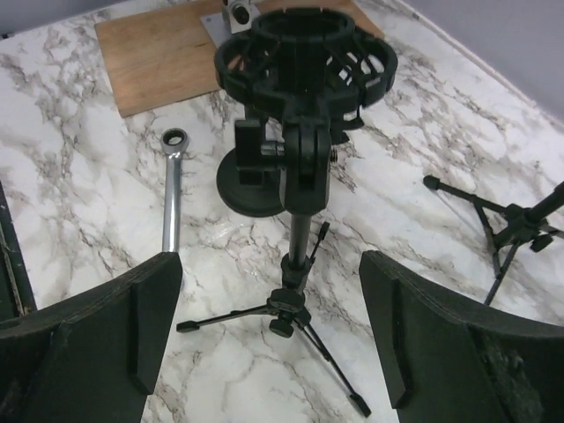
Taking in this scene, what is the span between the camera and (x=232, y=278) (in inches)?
15.07

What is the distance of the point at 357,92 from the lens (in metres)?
0.157

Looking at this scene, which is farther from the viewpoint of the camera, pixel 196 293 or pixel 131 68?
pixel 131 68

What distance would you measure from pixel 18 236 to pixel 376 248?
421 mm

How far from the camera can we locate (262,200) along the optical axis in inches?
16.43

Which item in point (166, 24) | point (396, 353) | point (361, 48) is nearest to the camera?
point (396, 353)

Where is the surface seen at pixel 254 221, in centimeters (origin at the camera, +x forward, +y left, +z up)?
(41.8, 3.6, -1.0)

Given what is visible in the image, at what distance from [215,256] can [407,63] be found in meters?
0.440

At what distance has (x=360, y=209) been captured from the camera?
42.8 cm

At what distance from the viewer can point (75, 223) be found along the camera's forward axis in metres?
0.412

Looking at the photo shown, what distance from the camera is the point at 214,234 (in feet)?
1.340

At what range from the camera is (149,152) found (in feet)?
1.525

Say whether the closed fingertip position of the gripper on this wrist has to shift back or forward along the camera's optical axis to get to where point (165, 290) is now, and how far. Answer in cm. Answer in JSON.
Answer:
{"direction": "back", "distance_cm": 2.1}

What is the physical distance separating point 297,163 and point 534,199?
445 millimetres

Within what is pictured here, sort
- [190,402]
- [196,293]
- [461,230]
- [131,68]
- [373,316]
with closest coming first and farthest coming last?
[373,316] < [190,402] < [196,293] < [461,230] < [131,68]

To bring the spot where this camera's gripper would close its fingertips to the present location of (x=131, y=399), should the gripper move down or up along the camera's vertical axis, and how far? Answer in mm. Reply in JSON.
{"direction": "down", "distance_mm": 35}

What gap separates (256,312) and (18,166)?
377 millimetres

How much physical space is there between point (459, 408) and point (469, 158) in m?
0.471

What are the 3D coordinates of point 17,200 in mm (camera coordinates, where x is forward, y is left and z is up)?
(426, 333, 16)

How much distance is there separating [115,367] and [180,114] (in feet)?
1.510

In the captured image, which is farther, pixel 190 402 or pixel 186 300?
pixel 186 300

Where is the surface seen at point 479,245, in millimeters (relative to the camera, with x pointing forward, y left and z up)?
(407, -232, -38)

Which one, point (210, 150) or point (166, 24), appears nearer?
point (210, 150)

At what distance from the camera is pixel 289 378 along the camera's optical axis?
335mm

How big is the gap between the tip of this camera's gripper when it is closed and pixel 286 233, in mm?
262

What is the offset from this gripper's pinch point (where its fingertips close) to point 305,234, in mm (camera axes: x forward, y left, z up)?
(36, -17, 8)

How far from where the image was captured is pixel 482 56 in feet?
1.879
